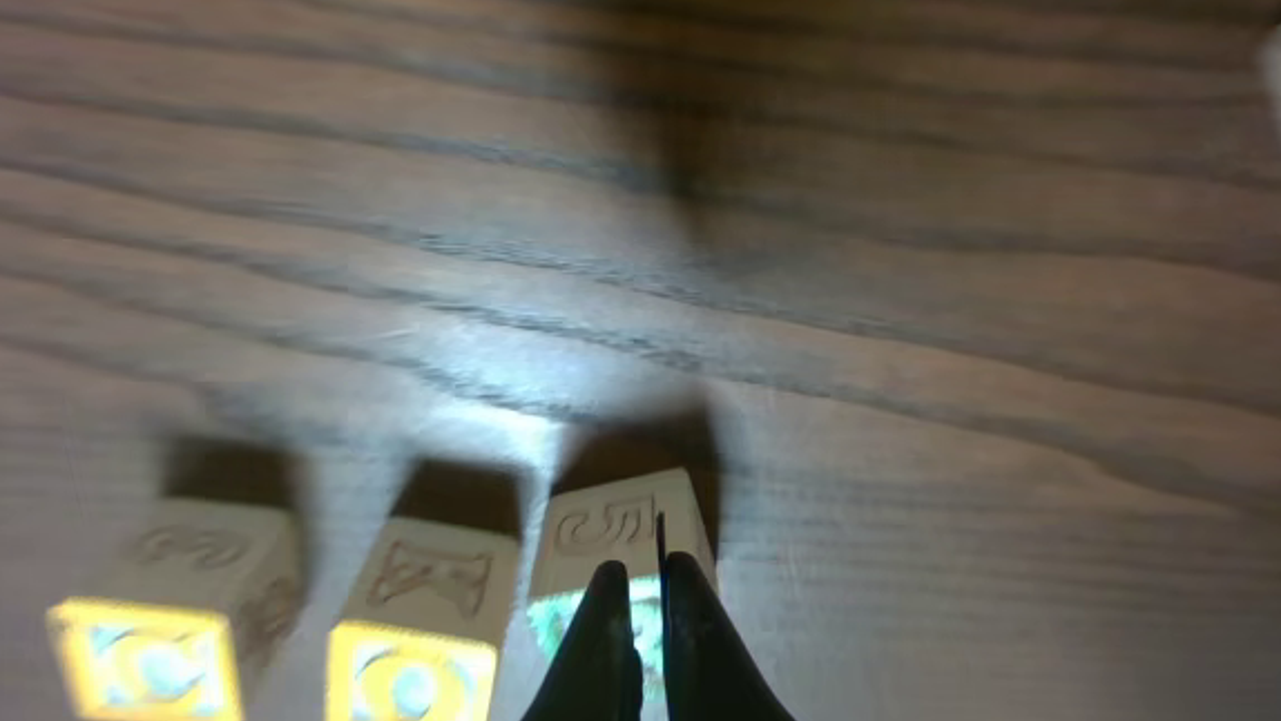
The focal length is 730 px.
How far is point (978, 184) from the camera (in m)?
0.12
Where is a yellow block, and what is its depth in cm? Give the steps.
Pixel: (407, 677)
Edge pixels: (328, 675), (490, 703)
Size in the image = sqrt((490 - 328)^2 + (703 - 675)^2) = 164 px
Actual size ≈ 3.0 cm
Distance from the camera = focal length * actual size / size in the image = 730 * 3.0 / 164 = 13.4 cm
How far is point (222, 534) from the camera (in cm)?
14.5
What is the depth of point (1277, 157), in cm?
11.8
